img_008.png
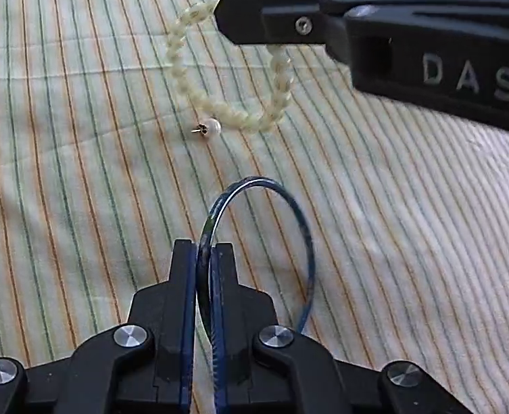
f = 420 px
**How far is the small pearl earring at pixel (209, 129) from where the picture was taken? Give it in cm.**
18.7 centimeters

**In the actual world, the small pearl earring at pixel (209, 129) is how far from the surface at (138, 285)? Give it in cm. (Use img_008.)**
7.8 centimeters

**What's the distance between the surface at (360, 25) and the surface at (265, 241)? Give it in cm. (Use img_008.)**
11.4 centimeters

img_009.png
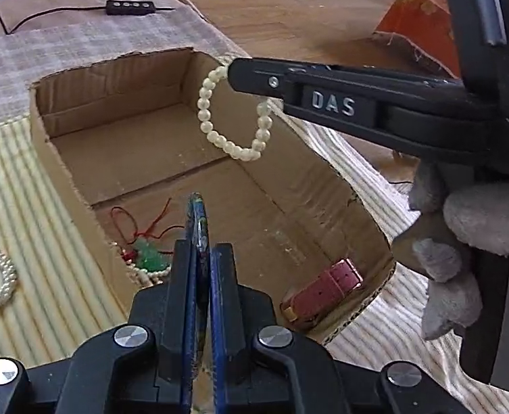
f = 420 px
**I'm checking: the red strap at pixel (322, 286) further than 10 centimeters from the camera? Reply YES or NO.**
YES

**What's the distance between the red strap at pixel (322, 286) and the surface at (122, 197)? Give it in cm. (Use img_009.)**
16.1 centimeters

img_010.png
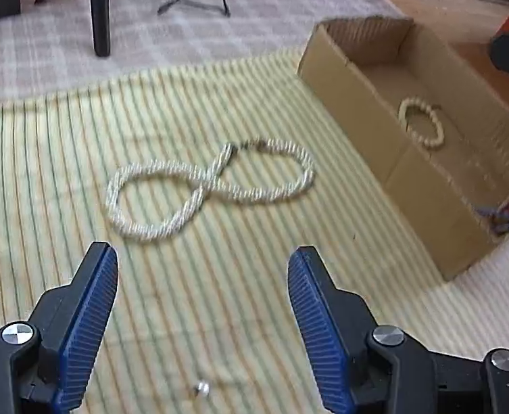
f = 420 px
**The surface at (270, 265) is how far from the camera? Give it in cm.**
27.6 centimeters

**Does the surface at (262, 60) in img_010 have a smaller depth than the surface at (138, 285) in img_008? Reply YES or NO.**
NO

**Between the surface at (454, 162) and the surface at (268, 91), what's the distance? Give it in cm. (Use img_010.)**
20.2 centimeters

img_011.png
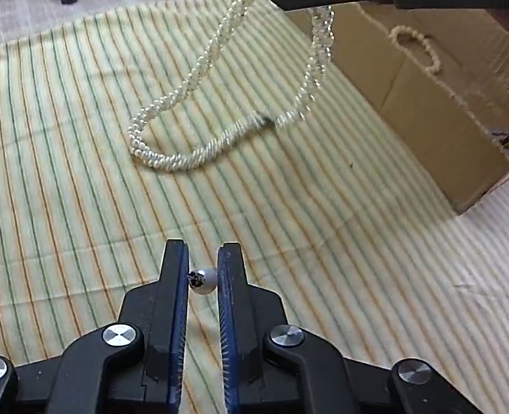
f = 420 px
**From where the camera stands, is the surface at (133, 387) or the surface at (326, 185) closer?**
The surface at (133, 387)

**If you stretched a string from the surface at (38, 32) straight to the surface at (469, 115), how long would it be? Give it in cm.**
31.6 centimeters

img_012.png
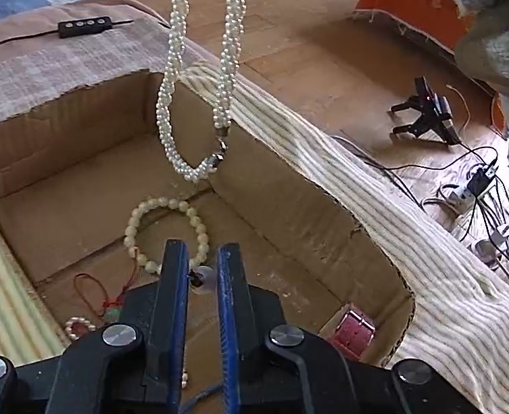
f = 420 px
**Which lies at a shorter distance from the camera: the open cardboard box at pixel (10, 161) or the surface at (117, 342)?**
The surface at (117, 342)

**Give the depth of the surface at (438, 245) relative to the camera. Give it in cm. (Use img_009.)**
16.2 centimeters

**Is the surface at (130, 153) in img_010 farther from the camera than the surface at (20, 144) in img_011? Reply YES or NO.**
YES

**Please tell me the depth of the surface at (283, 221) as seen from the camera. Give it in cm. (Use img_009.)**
34.8 centimeters

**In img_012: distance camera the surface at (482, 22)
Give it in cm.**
10.4 centimeters

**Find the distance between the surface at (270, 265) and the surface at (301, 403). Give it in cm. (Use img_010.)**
9.3 centimeters

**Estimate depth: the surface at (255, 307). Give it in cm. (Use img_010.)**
25.7 centimeters

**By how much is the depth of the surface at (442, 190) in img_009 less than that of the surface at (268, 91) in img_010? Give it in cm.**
21.6 centimeters

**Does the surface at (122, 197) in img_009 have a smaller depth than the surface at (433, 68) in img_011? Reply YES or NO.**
YES

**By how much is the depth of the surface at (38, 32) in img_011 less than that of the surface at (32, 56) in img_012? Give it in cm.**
11.5 centimeters

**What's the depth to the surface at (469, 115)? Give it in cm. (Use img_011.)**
23.3 centimeters

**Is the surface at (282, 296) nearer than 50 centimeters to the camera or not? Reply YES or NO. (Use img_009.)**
YES

